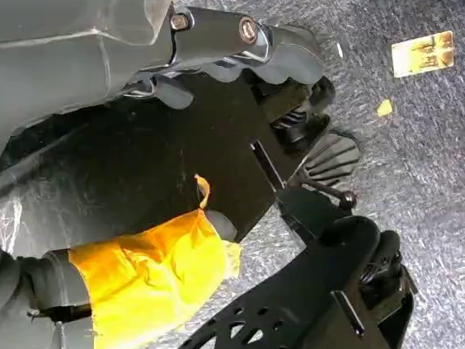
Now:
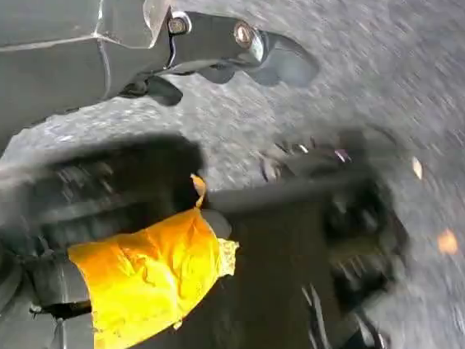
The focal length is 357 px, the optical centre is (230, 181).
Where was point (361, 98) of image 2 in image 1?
[270, 3]
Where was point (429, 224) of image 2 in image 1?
[364, 97]
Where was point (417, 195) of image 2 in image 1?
[346, 75]
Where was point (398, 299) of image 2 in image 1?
[361, 174]
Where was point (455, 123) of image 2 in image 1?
out of view
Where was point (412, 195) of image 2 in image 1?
[342, 77]
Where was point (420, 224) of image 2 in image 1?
[357, 100]
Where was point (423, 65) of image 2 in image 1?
out of view
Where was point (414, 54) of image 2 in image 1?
out of view
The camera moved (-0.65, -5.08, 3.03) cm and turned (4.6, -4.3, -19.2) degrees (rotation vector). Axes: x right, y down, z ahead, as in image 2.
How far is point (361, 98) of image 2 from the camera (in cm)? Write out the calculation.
In image 1: (270, 3)
Lens distortion: small
With the camera's turn undone = (270, 3) rotated by (-4.6, 4.3, 19.2) degrees = (346, 61)
Parallax in y = 61 − 98 = -37 px
Pixels from centre = 61 − 181 = -120 px
Depth = (focal length × move down − pixels from centre × move ahead) / parallax = (357 × (-5.08) − (-120) × 3.03) / (-37) = (-1813.56 − (-363.6)) / (-37) = -1449.96 / (-37) = 39.2 cm
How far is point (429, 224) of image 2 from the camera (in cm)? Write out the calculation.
In image 1: (364, 97)
Lens distortion: small
With the camera's turn undone = (364, 97) rotated by (-4.6, 4.3, 19.2) degrees = (410, 178)
Parallax in y = 178 − 224 = -46 px
Pixels from centre = 178 − 181 = -3 px
Depth = (focal length × move down − pixels from centre × move ahead) / parallax = (357 × (-5.08) − (-3) × 3.03) / (-46) = (-1813.56 − (-9.09)) / (-46) = -1804.47 / (-46) = 39.2 cm
